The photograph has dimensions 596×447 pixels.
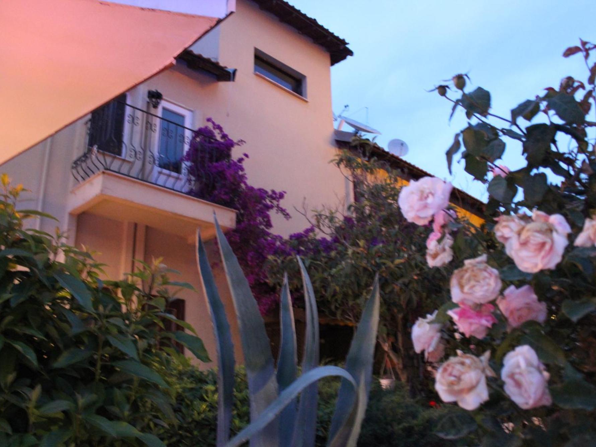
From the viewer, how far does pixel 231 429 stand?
11.8 ft

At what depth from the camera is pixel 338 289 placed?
6086 mm

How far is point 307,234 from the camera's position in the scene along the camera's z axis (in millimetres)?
7456

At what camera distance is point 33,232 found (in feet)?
8.12

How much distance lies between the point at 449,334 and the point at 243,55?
8153 millimetres

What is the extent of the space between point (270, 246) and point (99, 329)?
5.11m

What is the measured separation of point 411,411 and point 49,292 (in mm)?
2964

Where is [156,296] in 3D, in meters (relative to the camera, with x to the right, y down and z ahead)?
(-0.66, 0.34, 2.71)

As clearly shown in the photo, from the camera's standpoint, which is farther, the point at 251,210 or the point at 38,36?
the point at 251,210

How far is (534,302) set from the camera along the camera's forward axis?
1319mm

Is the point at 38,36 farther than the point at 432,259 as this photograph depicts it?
Yes

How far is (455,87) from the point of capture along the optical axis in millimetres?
1722

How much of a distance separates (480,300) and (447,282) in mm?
4035

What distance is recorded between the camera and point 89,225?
6.79 meters

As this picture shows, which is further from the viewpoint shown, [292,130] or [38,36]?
[292,130]

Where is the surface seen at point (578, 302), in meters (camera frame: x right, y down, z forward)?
(0.59, 0.17, 1.21)

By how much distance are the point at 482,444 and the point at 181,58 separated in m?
7.62

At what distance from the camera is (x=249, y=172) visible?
861 cm

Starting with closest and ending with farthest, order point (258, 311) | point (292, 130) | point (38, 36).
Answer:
point (258, 311) < point (38, 36) < point (292, 130)

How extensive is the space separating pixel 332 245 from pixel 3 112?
4.27 meters

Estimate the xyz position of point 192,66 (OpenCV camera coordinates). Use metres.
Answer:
(-1.50, -2.24, 8.23)

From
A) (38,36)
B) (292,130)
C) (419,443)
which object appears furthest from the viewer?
(292,130)

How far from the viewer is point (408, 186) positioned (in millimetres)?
1626
